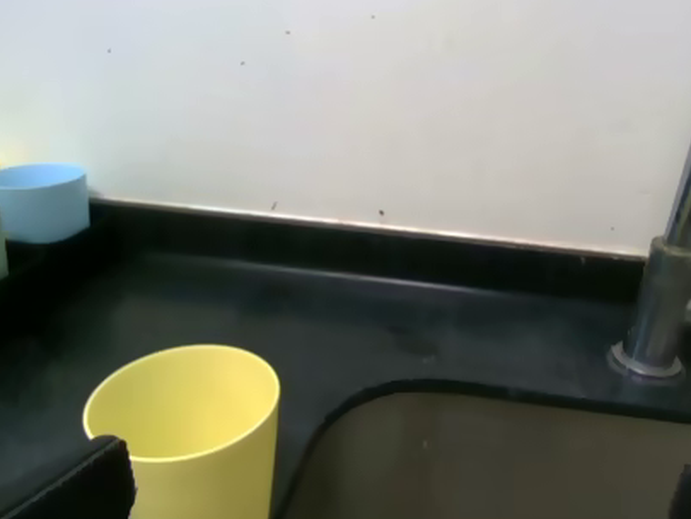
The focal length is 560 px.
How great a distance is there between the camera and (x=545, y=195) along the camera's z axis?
463 mm

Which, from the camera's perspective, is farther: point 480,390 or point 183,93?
point 183,93

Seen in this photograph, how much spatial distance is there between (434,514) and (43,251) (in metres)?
0.369

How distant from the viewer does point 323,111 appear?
1.582 ft

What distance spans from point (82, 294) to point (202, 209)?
0.127 metres

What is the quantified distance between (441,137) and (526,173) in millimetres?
78

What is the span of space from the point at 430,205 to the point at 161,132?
0.251 metres

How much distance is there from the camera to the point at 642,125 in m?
0.423

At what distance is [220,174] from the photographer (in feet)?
1.731

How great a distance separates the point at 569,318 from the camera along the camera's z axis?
1.430ft

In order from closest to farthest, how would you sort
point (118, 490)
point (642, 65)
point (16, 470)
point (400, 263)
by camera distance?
point (118, 490)
point (16, 470)
point (642, 65)
point (400, 263)

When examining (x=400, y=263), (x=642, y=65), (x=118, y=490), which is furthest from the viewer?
(x=400, y=263)

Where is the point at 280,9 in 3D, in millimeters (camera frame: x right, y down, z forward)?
(-50, -198, 458)

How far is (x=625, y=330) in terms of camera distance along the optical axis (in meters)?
0.419

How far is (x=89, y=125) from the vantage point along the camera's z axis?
540 mm

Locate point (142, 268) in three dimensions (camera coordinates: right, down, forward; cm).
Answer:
(-18.1, 0.9, 52.4)

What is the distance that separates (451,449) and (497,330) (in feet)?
0.344

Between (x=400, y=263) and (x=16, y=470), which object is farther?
(x=400, y=263)

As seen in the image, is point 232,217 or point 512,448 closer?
point 512,448

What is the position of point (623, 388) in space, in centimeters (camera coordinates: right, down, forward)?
(18.8, 8.7, 35.5)

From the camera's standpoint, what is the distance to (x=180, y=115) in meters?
0.514

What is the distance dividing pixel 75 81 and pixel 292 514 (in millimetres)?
429

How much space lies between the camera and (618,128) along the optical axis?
429 millimetres
